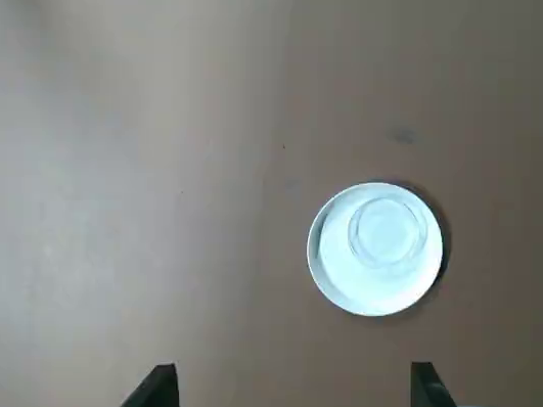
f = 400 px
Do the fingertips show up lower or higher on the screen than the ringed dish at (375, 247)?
Lower.
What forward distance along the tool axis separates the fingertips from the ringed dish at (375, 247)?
40.0 cm.
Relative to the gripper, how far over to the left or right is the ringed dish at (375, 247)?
8.6 cm to the right.
